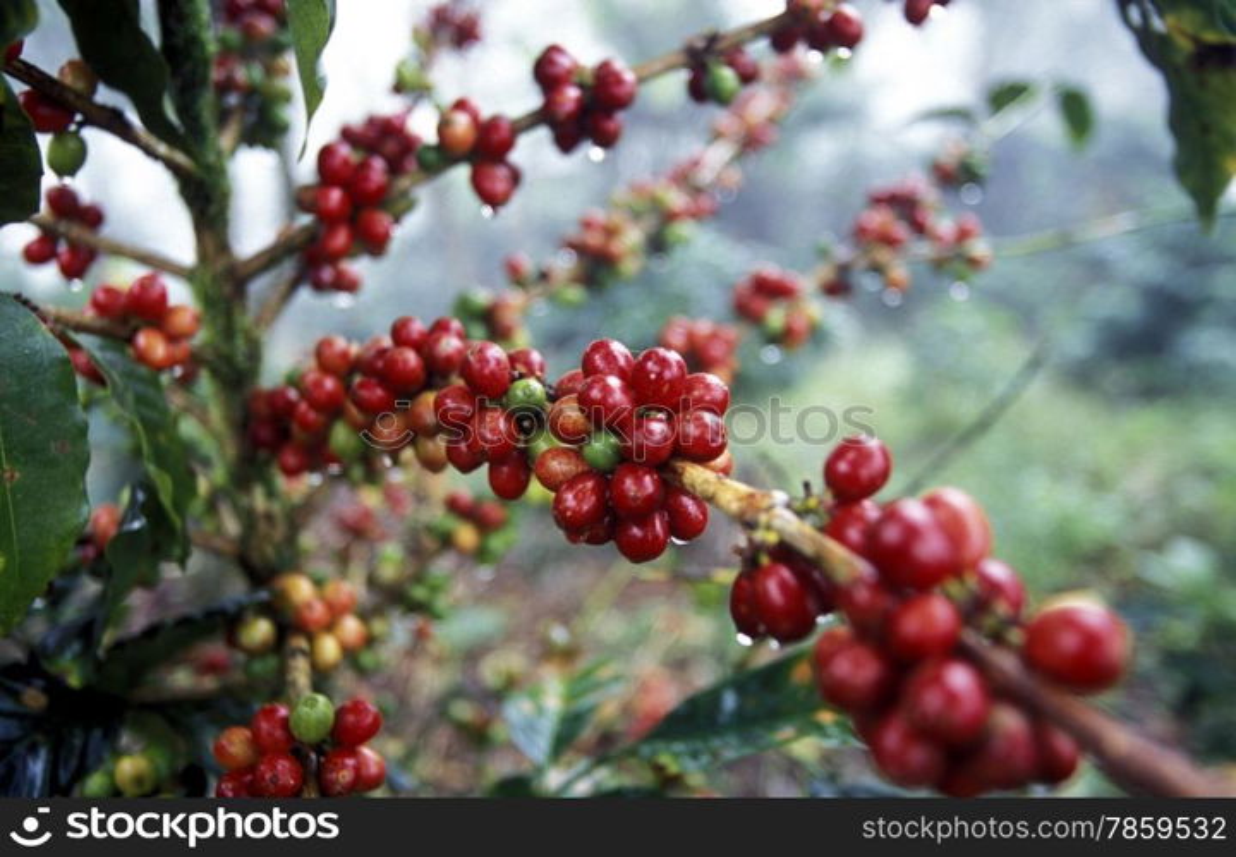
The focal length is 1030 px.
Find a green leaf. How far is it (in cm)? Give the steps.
Position in the image: (744, 718)
Edges: (627, 751), (817, 696)
Size in pixels = √((817 − 627)² + (751 − 696)²) = 198 px
Physical size ≈ 6.0 cm
Distance = focal length × physical size / size in pixels = 1030 × 6.0 / 198 = 31.2 cm
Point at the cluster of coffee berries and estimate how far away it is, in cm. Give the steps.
Position in the image: (924, 634)
Edges: (824, 531), (1075, 765)
Size in pixels = √((1075 − 824)² + (765 − 531)²) = 343 px
Physical size ≈ 5.1 cm
Distance = focal length × physical size / size in pixels = 1030 × 5.1 / 343 = 15.3 cm
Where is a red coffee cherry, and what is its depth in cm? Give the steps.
Position in the image: (1078, 646)
Edges: (1025, 634), (1128, 656)
Size in pixels = √((1128 − 1025)² + (656 − 634)²) = 105 px
Physical size ≈ 1.5 cm
Distance = focal length × physical size / size in pixels = 1030 × 1.5 / 105 = 14.7 cm
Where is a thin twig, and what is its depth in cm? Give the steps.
Position in the image: (524, 126)
Edges: (236, 270), (781, 12)
Size in pixels = √((781 − 236)² + (270 − 12)²) = 603 px
Physical size ≈ 17.2 cm
Distance = focal length × physical size / size in pixels = 1030 × 17.2 / 603 = 29.4 cm
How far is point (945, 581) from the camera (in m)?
0.16
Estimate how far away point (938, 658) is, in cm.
15.1
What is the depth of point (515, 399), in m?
0.22
